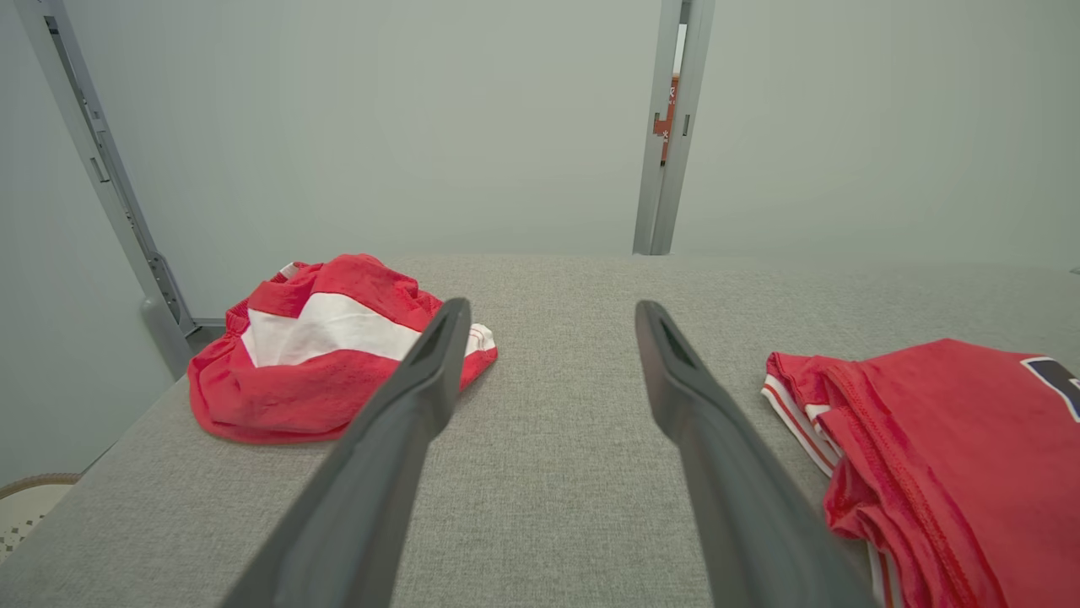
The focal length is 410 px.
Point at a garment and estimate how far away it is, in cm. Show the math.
Position in the image: (324, 328)
Opposite edges: (233, 439), (376, 259)
Apparent span = sqrt((376 - 233)**2 + (439 - 259)**2) = 230 px
Actual span ~ 14.4 cm
Depth = focal length * actual span / apparent span = 410 * 14.4 / 230 = 25.7 cm
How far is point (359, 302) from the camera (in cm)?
25.9
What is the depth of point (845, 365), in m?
0.246
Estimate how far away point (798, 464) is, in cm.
23.6
